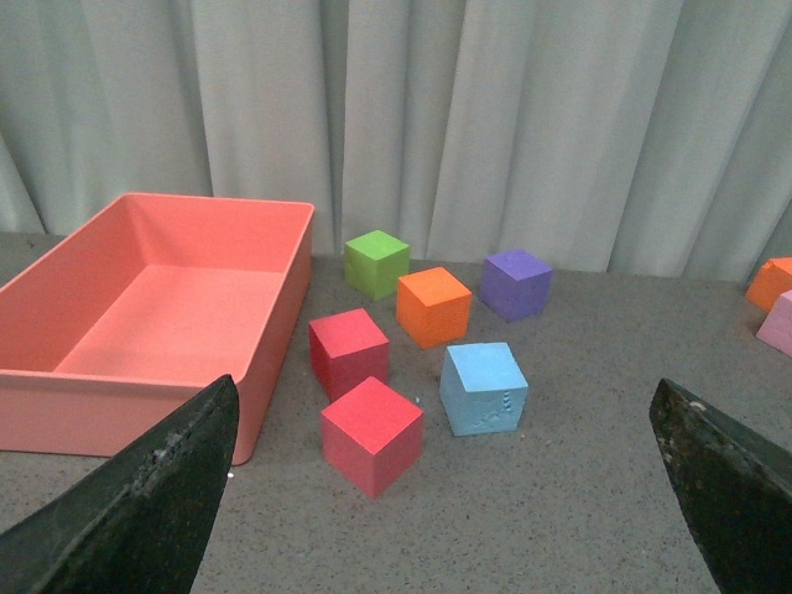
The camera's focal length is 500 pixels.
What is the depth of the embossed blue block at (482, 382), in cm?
45.7
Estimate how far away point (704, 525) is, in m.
0.084
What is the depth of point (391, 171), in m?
0.647
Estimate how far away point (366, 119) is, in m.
0.603
